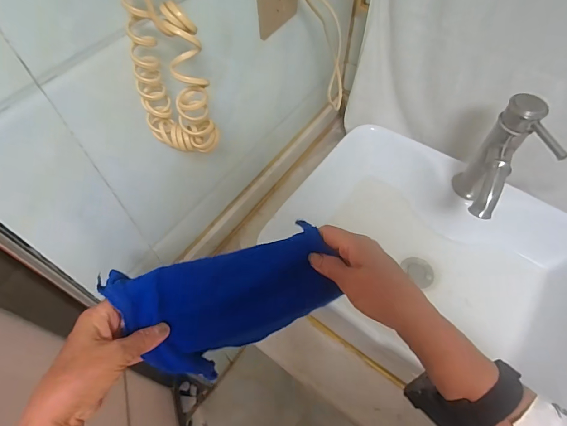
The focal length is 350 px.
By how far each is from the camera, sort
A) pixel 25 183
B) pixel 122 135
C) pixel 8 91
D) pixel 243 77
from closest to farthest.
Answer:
pixel 8 91 → pixel 25 183 → pixel 122 135 → pixel 243 77

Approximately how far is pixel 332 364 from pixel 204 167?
1.249ft

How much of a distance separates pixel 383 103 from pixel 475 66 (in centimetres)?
19.3

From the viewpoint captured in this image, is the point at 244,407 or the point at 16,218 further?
the point at 244,407

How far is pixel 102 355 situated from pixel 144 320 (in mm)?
58

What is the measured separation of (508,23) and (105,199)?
61.1cm

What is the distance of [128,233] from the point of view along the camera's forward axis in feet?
1.587

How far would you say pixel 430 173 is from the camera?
65.5cm

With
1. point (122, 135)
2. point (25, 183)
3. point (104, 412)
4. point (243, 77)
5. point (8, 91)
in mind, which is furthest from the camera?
point (104, 412)

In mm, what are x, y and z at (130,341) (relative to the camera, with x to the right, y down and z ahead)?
(-142, 119, 329)

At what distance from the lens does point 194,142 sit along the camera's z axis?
0.376 m

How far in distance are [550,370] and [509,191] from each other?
30.5cm

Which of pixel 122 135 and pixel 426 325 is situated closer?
pixel 426 325

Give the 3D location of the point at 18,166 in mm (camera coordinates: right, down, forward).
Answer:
(-234, -41, 313)

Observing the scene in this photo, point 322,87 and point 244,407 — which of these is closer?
point 322,87

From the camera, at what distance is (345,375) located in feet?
1.878

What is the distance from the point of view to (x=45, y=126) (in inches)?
12.49

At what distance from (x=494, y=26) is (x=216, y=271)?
54.3cm

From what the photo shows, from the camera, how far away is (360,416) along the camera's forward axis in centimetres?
54.2

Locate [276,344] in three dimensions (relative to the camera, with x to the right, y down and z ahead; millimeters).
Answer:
(-11, 226, 610)

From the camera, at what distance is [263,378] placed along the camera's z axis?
1250 mm

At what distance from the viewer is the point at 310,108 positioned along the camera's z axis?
0.766m

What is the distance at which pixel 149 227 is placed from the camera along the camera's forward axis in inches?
20.29
